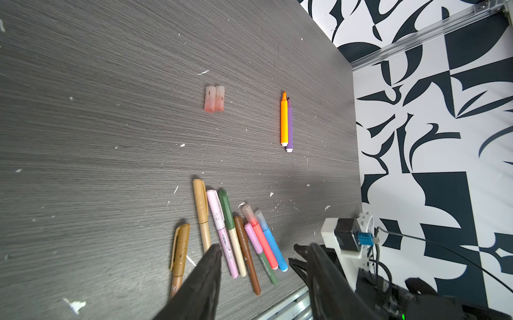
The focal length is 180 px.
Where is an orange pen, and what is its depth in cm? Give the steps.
Position in the image: (284, 98)
Endpoints: (284, 91), (284, 146)
Apparent size = 146 - 91 = 55 px
Real size ~ 12.3 cm
Depth = focal length * real size / apparent size = 180 * 12.3 / 55 = 40.3 cm
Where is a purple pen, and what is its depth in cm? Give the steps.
Position in the image: (289, 147)
Endpoints: (289, 98), (289, 152)
Apparent size = 152 - 98 = 54 px
Real size ~ 12.3 cm
Depth = focal length * real size / apparent size = 180 * 12.3 / 54 = 41.0 cm
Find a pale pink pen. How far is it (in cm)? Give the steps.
Position in the image: (214, 203)
Endpoints: (211, 189), (233, 278)
Apparent size = sqrt((233 - 211)**2 + (278 - 189)**2) = 92 px
Real size ~ 13.7 cm
Depth = focal length * real size / apparent size = 180 * 13.7 / 92 = 26.8 cm
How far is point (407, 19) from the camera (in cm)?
63.1
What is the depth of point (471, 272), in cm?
53.5
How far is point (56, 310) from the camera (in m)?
0.163
